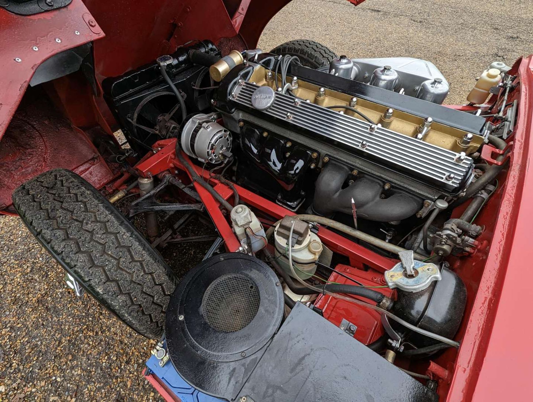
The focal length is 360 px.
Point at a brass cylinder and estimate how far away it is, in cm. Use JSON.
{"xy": [225, 65], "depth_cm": 114.1}
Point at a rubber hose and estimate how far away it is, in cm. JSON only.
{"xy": [351, 233], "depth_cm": 90.5}
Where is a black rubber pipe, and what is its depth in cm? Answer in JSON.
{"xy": [486, 174], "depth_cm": 84.1}
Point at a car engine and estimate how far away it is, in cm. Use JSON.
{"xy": [323, 179], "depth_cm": 96.4}
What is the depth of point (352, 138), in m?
0.923
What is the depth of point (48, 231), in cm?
87.9
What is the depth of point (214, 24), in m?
1.341
